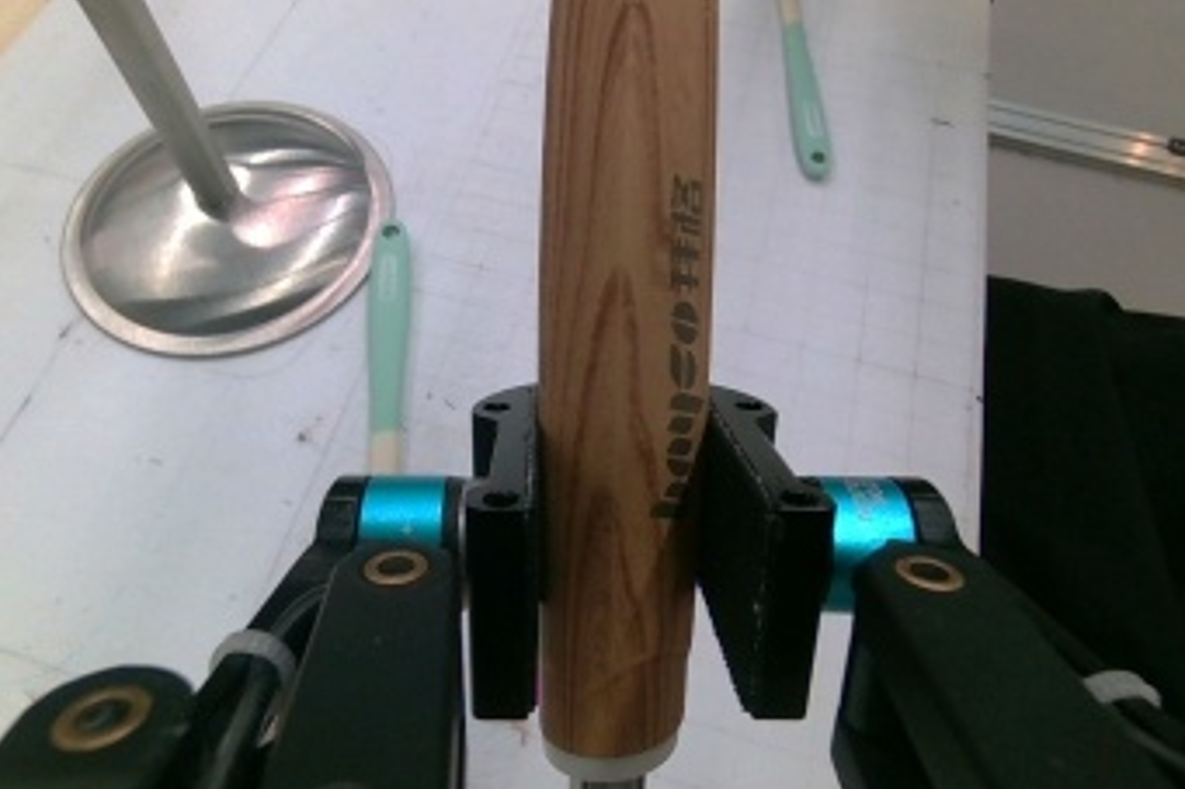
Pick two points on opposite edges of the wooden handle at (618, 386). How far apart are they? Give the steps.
Physical span ≈ 2.0 cm
Opposite edges: (541, 385), (708, 388)
Span in pixels = √((708 − 541)² + (388 − 385)²) = 167 px
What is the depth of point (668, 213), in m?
0.083
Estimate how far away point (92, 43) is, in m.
0.399
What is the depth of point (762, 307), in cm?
32.6
